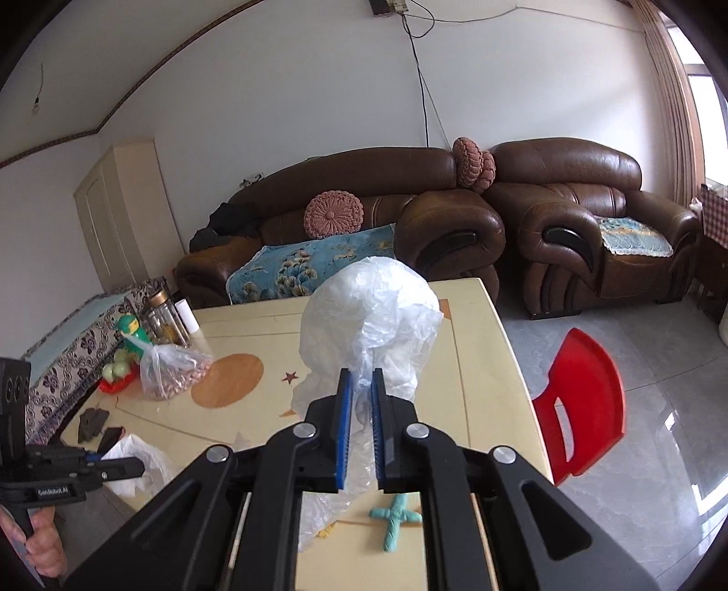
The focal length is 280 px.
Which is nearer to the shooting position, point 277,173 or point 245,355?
point 245,355

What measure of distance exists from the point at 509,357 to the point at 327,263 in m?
0.992

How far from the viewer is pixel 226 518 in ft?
0.153

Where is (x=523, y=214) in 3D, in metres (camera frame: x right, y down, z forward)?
(0.735, -0.417, 1.061)

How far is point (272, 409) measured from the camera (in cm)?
50.2

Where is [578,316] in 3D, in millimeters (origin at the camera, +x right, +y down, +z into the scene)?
(1172, 51, 1171)

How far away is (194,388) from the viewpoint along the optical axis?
1.942ft

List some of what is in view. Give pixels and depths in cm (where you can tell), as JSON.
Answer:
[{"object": "thin clear plastic bag", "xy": [371, 318]}, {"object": "green cross-shaped toy", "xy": [393, 518], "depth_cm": 27.1}]

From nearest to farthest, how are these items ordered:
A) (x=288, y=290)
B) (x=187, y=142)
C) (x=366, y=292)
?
(x=366, y=292) → (x=288, y=290) → (x=187, y=142)

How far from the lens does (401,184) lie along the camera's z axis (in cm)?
160.0

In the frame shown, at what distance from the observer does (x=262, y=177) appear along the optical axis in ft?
6.310

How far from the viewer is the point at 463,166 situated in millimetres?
1489

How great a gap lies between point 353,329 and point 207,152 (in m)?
2.680

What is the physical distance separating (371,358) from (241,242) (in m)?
1.827

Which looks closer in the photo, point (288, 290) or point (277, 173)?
point (288, 290)

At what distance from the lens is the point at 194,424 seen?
486 mm

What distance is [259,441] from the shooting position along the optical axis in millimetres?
434

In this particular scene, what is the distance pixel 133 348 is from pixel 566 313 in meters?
1.850
